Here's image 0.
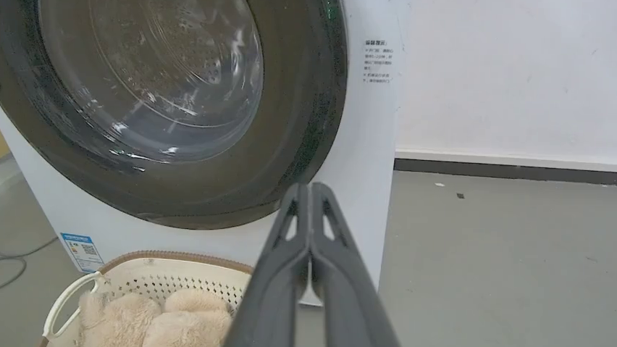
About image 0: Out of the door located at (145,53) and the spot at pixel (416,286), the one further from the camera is the spot at pixel (416,286).
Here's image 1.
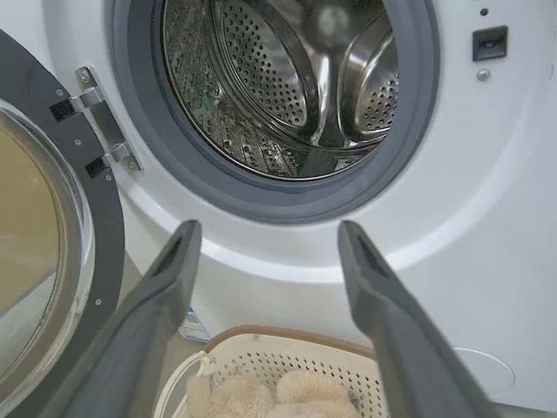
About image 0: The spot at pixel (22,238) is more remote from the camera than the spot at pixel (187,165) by 14in.
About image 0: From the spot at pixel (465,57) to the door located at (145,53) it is 28in.
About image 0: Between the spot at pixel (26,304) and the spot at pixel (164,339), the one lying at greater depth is the spot at pixel (26,304).
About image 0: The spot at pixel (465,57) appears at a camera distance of 33in.
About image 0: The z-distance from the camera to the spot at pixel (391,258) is 30in.
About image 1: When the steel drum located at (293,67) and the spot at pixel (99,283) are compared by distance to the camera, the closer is the spot at pixel (99,283).
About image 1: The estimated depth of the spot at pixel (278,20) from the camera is 26in.
